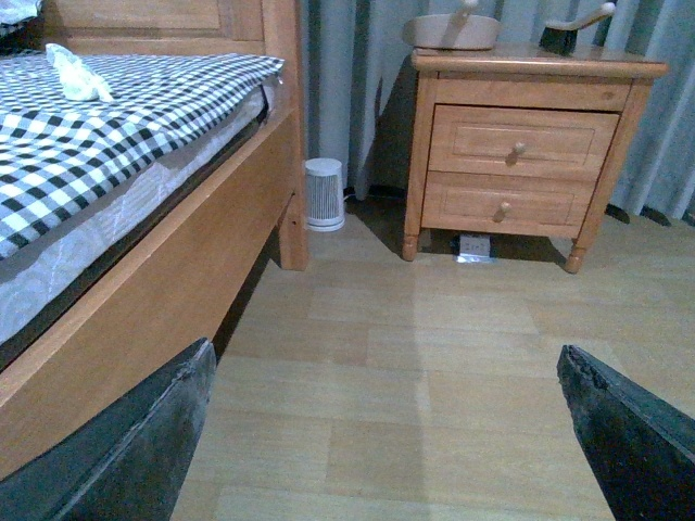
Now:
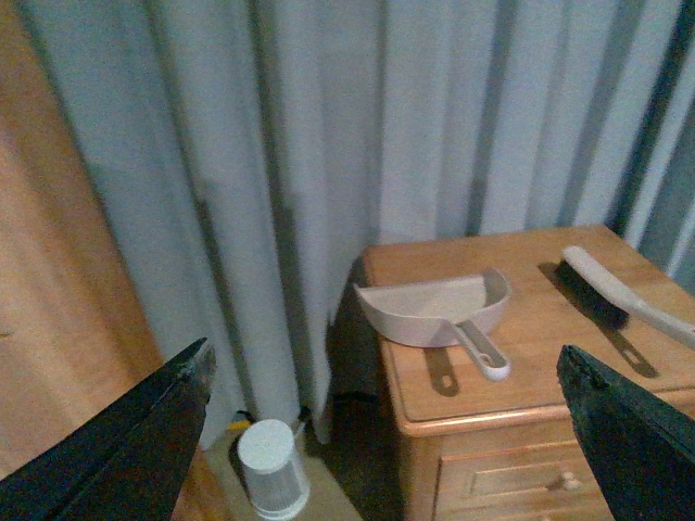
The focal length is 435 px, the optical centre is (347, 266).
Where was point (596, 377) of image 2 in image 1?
on the gripper
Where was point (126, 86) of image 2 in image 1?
out of view
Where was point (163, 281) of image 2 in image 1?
hidden
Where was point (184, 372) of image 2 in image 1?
on the gripper
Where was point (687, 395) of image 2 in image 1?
out of view
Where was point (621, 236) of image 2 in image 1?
out of view
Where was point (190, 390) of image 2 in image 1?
on the gripper
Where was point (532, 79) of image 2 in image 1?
out of view
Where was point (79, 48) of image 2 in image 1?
out of view
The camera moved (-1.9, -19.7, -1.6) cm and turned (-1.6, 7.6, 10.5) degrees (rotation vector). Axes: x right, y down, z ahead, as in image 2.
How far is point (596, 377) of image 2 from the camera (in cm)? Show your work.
In image 1: it moves with the camera, so can't triangulate
Depth ≈ 8.7 cm
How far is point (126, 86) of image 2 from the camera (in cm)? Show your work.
In image 1: out of view, so can't triangulate
Depth ≈ 58.1 cm
